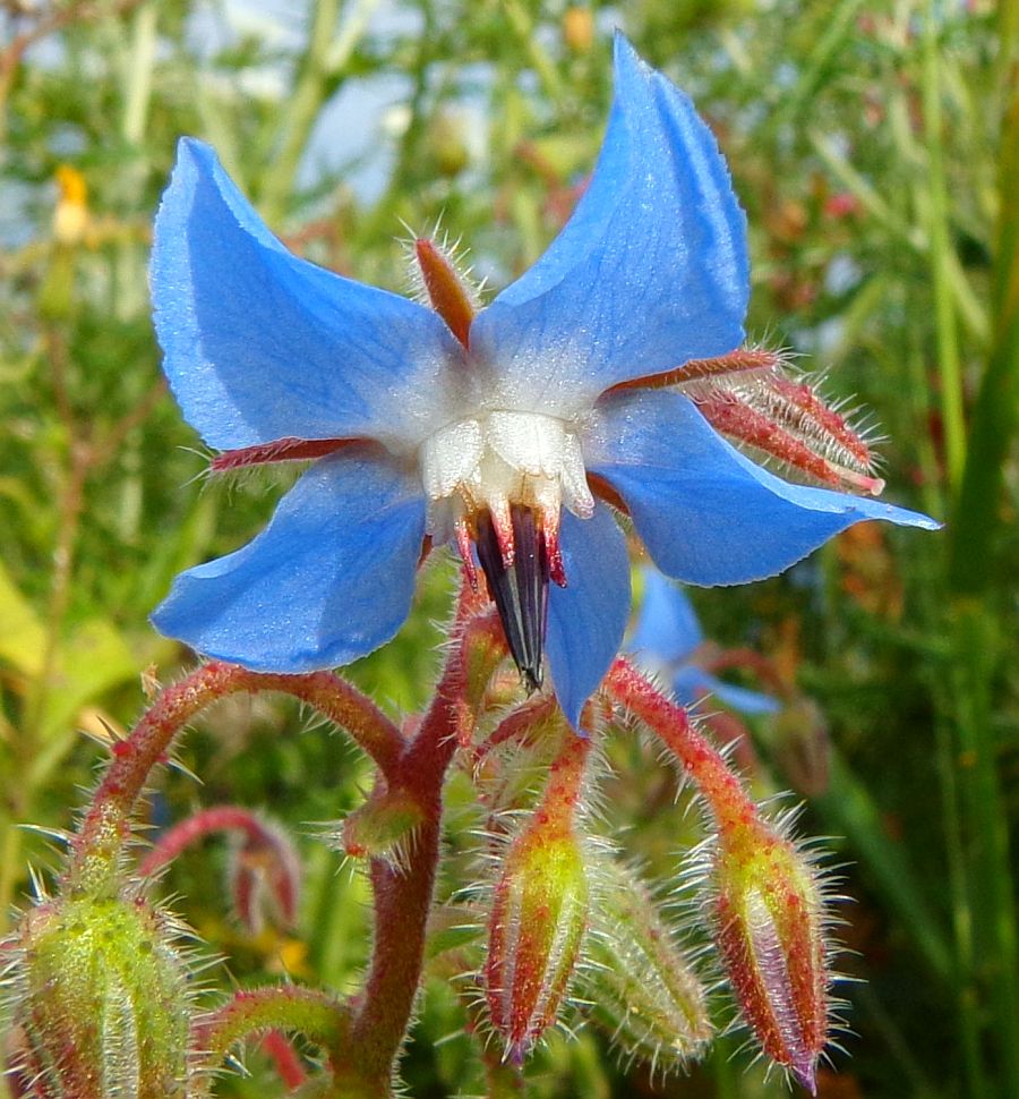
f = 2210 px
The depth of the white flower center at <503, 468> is 7 cm.
